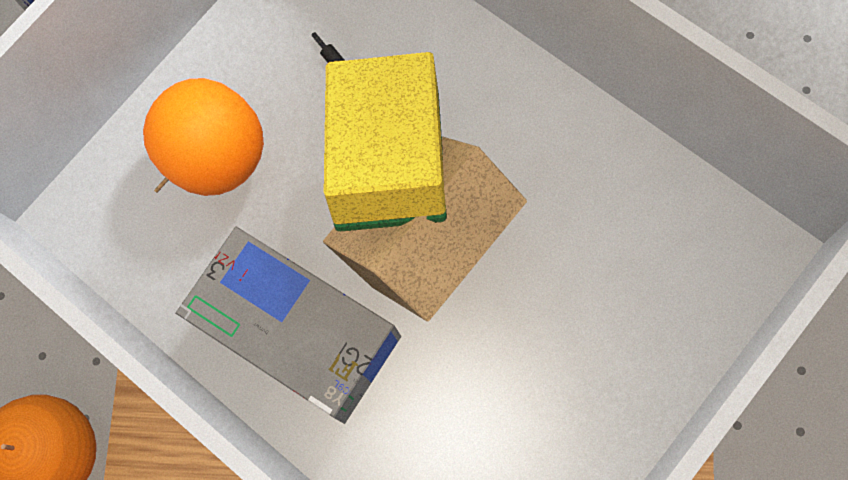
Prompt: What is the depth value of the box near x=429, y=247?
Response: It's about 53.7 cm away.

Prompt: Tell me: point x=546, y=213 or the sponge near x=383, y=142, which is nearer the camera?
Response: Looks like the sponge near x=383, y=142.

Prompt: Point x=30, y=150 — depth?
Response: Point x=30, y=150 sits about 60.3 cm away.

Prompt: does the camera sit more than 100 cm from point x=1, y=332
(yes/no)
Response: no

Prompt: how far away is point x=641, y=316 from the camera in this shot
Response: Its depth is about 58.6 cm.

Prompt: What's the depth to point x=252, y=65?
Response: 64.9 cm, roughly.

